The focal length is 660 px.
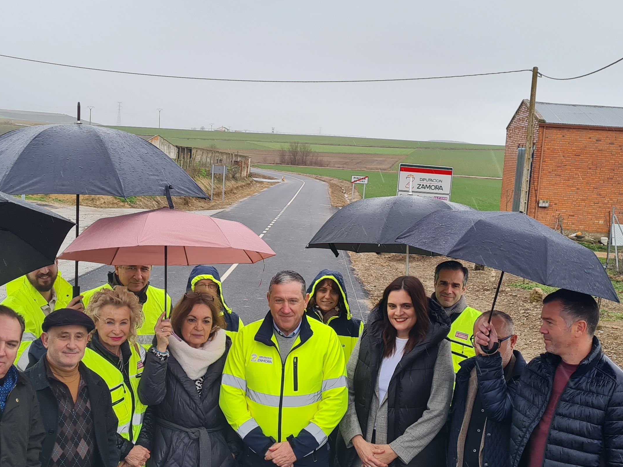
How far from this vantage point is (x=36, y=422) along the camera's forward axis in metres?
2.80

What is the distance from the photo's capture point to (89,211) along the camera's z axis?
27.2 meters

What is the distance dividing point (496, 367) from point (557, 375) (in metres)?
0.27

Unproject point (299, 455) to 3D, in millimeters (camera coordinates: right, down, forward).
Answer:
(-60, 1114, 3250)

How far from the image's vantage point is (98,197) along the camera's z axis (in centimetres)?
3149

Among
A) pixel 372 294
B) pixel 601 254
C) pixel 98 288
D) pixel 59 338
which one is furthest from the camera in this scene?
pixel 601 254

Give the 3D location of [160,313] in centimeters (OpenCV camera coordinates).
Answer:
(-113, 60, 490)

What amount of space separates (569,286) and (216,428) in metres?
1.87

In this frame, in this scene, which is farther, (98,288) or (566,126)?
(566,126)

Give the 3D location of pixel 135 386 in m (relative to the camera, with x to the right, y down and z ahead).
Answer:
(-0.94, 0.82, 3.50)

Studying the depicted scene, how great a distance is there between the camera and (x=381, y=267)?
1882cm

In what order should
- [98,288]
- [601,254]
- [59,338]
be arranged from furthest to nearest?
[601,254] → [98,288] → [59,338]

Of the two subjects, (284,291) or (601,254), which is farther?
(601,254)

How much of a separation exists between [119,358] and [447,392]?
169cm

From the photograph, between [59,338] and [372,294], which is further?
[372,294]

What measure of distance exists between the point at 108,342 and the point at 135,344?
360 millimetres

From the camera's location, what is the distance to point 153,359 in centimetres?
326

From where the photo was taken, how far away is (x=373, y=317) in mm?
3563

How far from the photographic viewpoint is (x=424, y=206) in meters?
4.19

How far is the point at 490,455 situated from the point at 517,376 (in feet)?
1.37

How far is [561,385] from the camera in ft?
9.61

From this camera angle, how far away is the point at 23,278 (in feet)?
14.5

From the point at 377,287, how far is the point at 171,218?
11342mm
